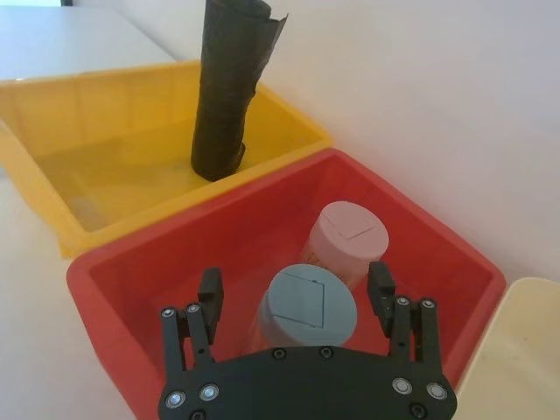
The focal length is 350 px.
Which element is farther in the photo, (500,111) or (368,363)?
(500,111)

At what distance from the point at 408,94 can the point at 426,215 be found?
108 mm

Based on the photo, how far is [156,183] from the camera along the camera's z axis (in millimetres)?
322

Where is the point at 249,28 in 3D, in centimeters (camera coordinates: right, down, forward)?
(-2.2, -12.6, 23.8)

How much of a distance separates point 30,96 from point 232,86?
16.1 cm

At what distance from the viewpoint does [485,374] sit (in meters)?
0.26

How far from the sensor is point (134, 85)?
0.32 m

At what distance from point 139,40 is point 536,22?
19.26 inches

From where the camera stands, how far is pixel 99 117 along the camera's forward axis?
31.9cm

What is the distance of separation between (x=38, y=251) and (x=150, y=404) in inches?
6.63

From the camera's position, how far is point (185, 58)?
0.50 meters

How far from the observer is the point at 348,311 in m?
0.18

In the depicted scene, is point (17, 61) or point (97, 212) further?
point (17, 61)

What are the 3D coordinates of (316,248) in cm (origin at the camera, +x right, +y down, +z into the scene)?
(2.2, 2.5, 22.2)

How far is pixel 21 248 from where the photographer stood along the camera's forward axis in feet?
0.80

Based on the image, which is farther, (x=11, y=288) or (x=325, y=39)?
(x=325, y=39)

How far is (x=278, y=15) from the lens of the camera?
0.36 meters

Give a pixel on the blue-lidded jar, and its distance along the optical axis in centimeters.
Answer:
(311, 306), 17.4 centimeters
